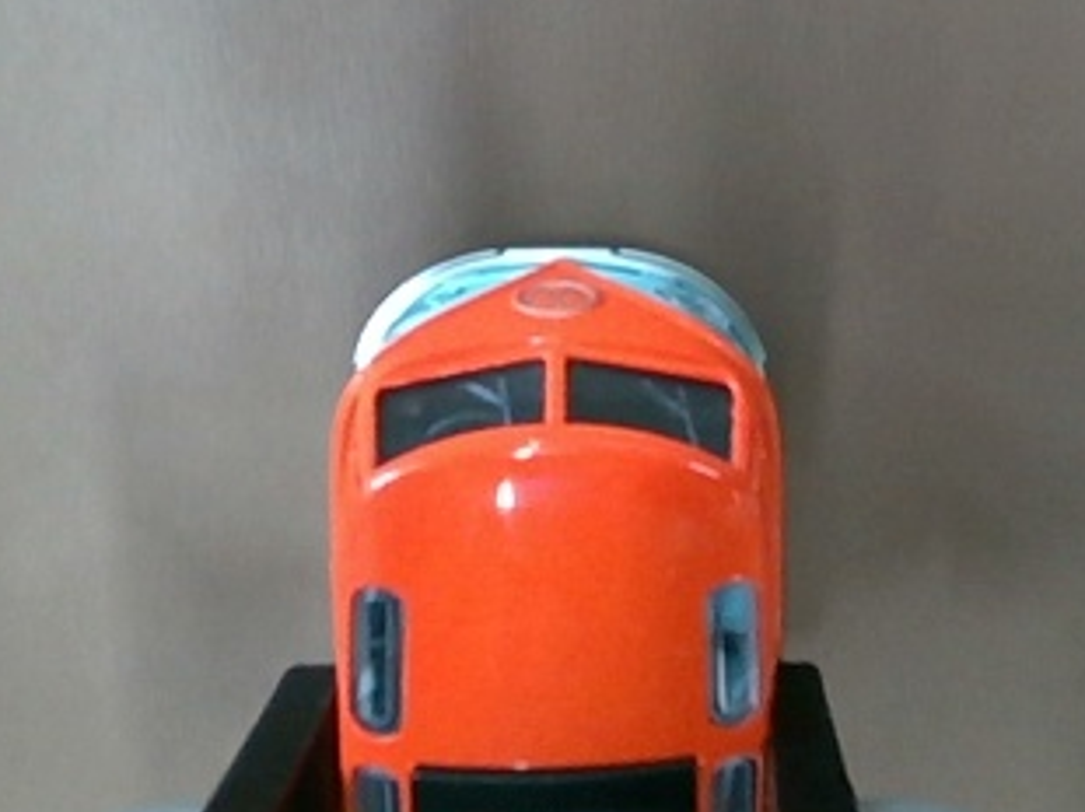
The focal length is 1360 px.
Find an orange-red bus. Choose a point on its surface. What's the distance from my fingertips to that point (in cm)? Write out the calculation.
Where the fingertips would meet: pixel (548, 734), depth: about 16.4 cm
Orange-red bus: pixel (558, 505), depth: about 12.2 cm
Ahead = object depth - fingertip depth = 12.2 - 16.4 = -4.2 cm
Right of the fingertips: about 0.4 cm
Down from the fingertips: about -3.7 cm
Distance = sqrt(ahead^2 + right^2 + down^2) = sqrt((-4.2)^2 + 0.4^2 + (-3.7)^2) = 5.6 cm
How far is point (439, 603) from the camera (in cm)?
12.3
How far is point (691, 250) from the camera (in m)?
0.17
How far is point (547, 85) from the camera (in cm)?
16.8
